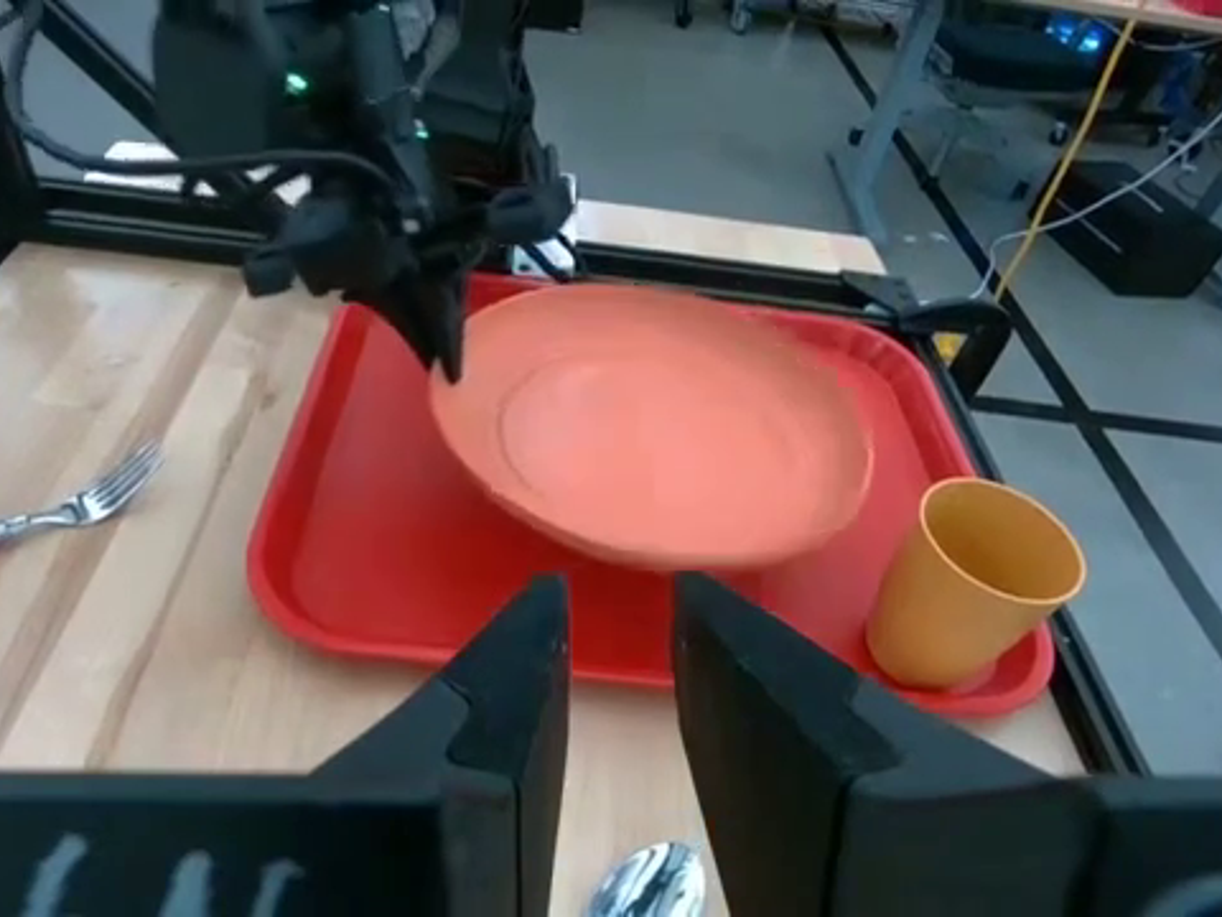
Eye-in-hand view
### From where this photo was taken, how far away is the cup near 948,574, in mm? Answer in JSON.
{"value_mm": 377}

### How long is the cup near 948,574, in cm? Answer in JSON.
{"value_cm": 10.8}

